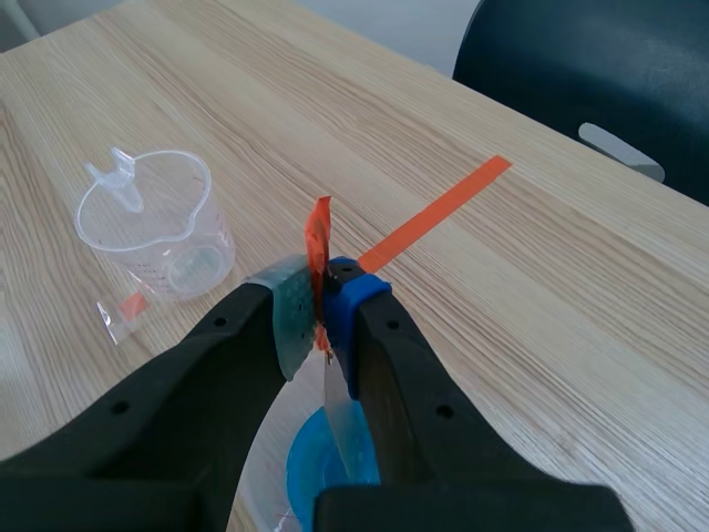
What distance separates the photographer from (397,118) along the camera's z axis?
44.2 centimetres

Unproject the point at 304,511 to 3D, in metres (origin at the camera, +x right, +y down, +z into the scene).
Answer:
(-0.031, 0.133, 0.231)

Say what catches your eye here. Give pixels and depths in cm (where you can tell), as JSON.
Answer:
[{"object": "tag", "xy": [319, 249], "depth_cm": 12.1}, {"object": "plate", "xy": [346, 426]}]

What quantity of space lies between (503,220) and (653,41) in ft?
0.799

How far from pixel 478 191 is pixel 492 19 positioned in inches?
9.85

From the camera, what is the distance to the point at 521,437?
10.22 inches

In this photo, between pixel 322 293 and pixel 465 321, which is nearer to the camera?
pixel 322 293

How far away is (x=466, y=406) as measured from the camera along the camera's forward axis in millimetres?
67

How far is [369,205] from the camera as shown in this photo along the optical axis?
37.9cm

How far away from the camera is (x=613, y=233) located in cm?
33.4

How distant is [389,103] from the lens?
457 mm

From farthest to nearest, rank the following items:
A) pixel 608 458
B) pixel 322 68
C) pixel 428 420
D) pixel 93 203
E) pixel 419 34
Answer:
pixel 419 34, pixel 322 68, pixel 93 203, pixel 608 458, pixel 428 420

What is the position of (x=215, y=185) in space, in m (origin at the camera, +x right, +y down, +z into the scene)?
(-0.141, -0.075, 0.417)

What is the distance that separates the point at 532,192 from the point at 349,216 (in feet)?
0.513

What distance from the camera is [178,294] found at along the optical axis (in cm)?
33.2

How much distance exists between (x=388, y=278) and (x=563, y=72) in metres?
0.325

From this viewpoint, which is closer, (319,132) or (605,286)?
(605,286)

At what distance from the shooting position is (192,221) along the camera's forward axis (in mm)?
279
